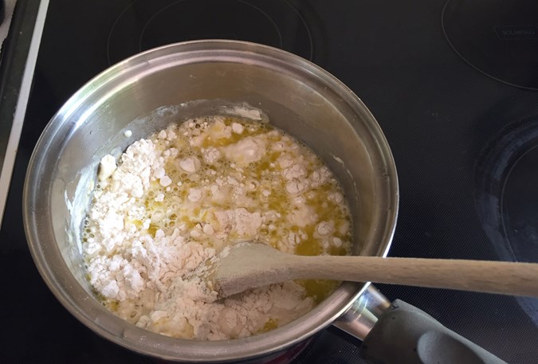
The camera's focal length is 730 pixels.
Query: Checking: how far is the wooden spoon head from my camera right now in meters? Digits only.
Result: 0.404
